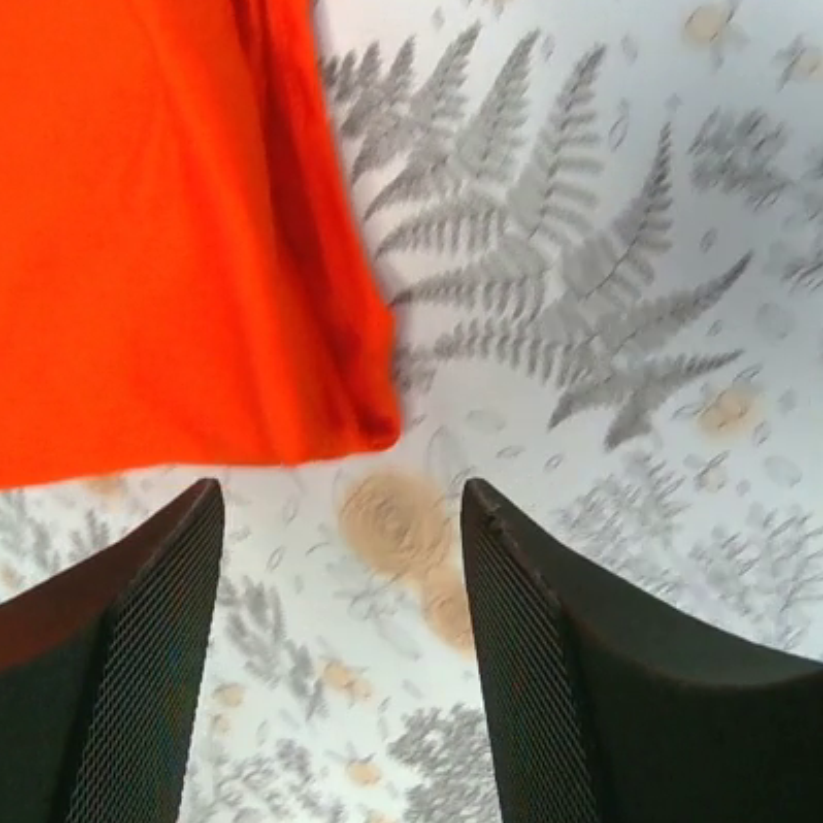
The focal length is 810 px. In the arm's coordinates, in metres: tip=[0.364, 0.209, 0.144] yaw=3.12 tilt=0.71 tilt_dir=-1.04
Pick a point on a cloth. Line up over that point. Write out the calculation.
Cloth: at (79, 71)
Going straight down, the gripper lands at: (511, 351)
Error right in the image ≈ -0.140 m
Error up in the image ≈ 0.089 m
Image right, in the arm's axes = (cos(yaw), sin(yaw)) = (cos(3.12), sin(3.12)) = (-1.000, 0.022)
Image up, in the arm's axes = (-sin(yaw), cos(yaw)) = (-0.022, -1.000)
Move = error right × image right + error up × image up = -0.140 × (-1.000, 0.022) + 0.089 × (-0.022, -1.000) = (0.138, -0.092) m
New position = tip + move = (0.364, 0.209) + (0.138, -0.092) = (0.502, 0.117) m
Length of the move = √(0.138² + (-0.092)²) = 0.166 m
Lined up already (within 0.02 m)? 0.166 ≥ 0.02, so no
